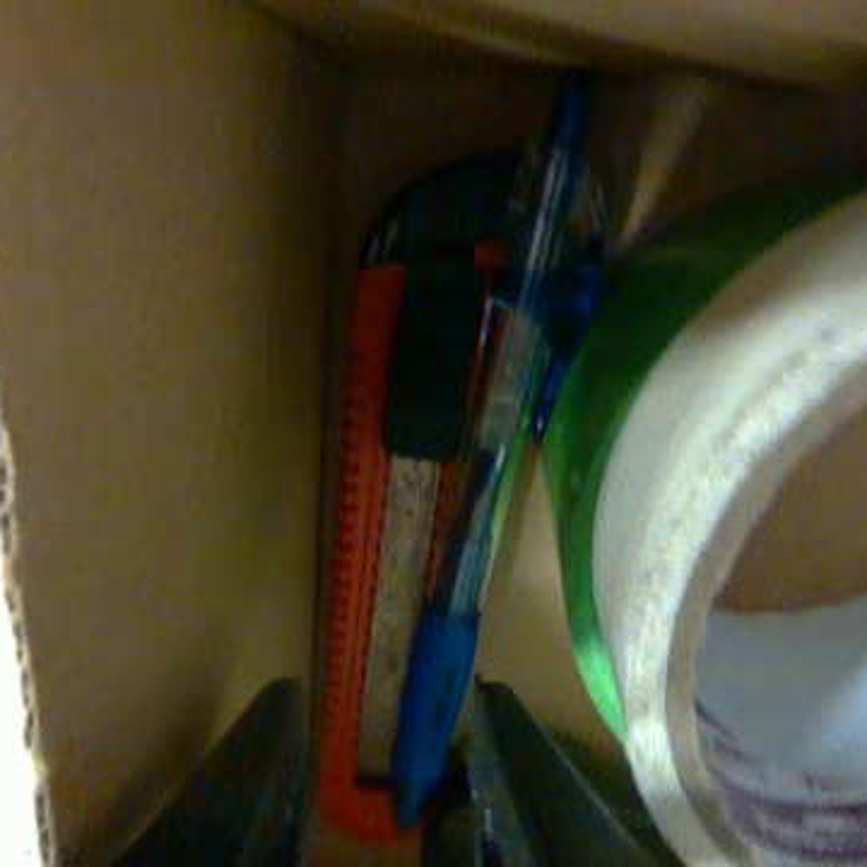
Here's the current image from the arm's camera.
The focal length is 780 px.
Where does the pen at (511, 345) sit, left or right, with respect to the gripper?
Right.

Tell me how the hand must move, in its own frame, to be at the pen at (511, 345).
Right 0.8in, then up 1.2in, then forward 2.1in.

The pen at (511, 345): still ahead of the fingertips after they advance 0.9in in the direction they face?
Yes.

